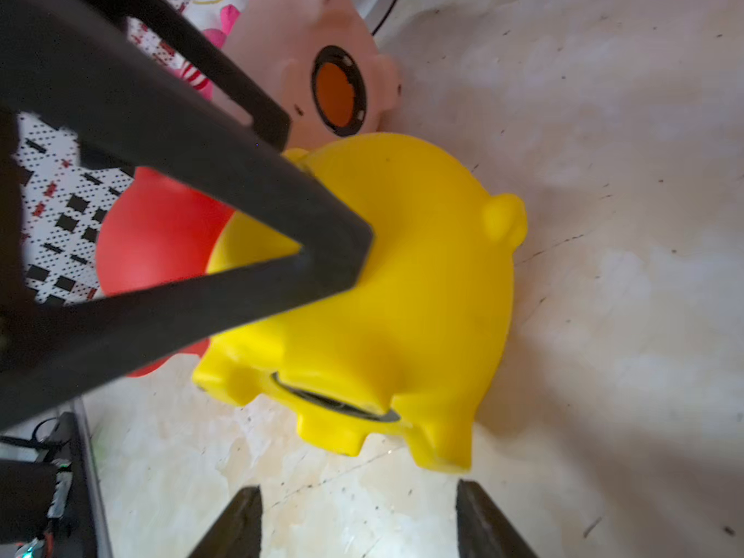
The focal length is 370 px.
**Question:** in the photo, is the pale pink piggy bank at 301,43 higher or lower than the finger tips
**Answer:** Higher.

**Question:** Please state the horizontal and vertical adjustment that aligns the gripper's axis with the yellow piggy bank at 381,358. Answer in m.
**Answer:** Right: 0.007 metres and up: 0.030 metres.

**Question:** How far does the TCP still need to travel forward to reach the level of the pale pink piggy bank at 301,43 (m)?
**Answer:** 0.162 metres.

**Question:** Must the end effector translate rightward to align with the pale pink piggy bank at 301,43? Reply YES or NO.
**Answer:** NO.

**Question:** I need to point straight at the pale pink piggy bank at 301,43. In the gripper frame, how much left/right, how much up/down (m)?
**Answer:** Left: 0.029 metres and up: 0.116 metres.

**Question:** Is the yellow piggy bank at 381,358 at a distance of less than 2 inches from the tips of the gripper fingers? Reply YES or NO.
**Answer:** YES.

